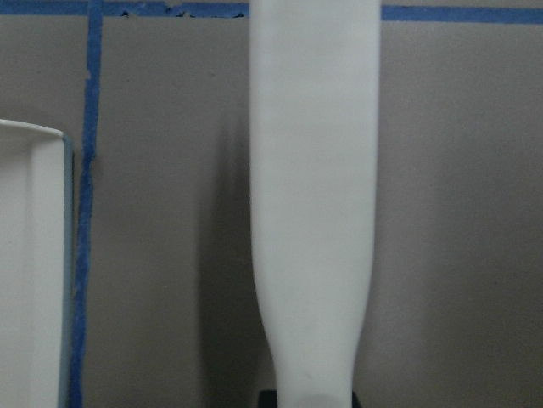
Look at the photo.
<question>Let me know the depth of the surface at [465, 286]. [centimeters] No need to be exact.</question>
<answer>26 centimetres</answer>
<question>Let me know the depth of the surface at [284, 70]. [centimeters] No need to be exact.</question>
<answer>12 centimetres</answer>
<question>Let me know the depth of the surface at [380, 351]. [centimeters] No need to be exact.</question>
<answer>26 centimetres</answer>
<question>Let me know the depth of the surface at [354, 329]. [centimeters] No need to be exact.</question>
<answer>13 centimetres</answer>
<question>Let me know the depth of the surface at [309, 31]. [centimeters] No need to be exact.</question>
<answer>12 centimetres</answer>
<question>Let me know the depth of the surface at [172, 38]. [centimeters] No need to be exact.</question>
<answer>26 centimetres</answer>
